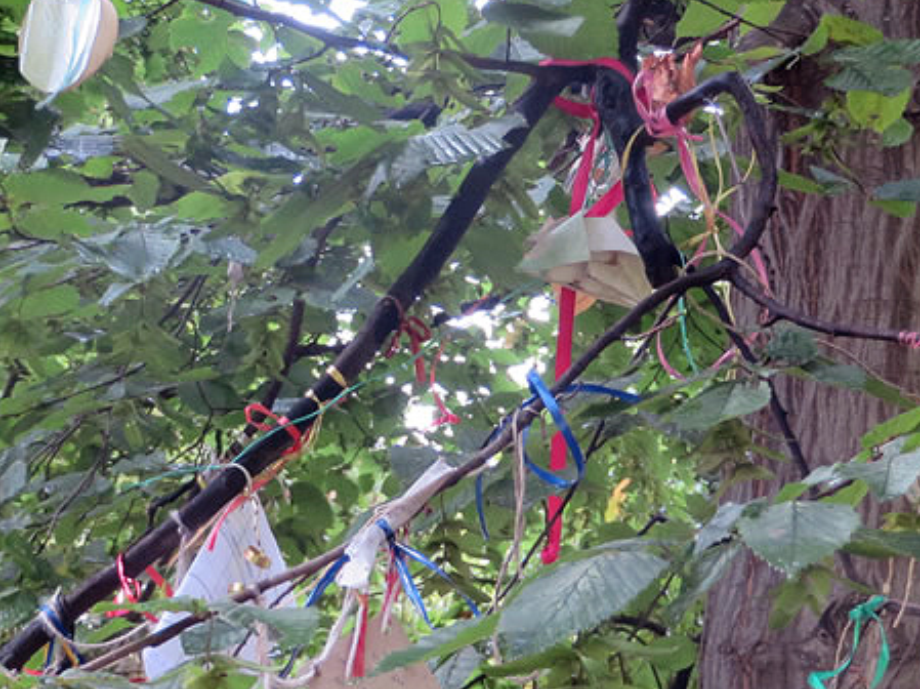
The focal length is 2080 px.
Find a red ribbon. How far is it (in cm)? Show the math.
Position in the image: (568, 292)
Opposite edges: (548, 562), (601, 58)
Apparent size = sqrt((601 - 548)^2 + (562 - 58)^2) = 507 px
True size: about 29.8 cm
Distance = focal length * true size / apparent size = 2080 * 29.8 / 507 = 122.3 cm
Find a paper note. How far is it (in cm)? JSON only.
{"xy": [216, 587], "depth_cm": 109.2}
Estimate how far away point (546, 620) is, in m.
0.86
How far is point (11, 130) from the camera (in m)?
1.13
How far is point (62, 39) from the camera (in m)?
0.95
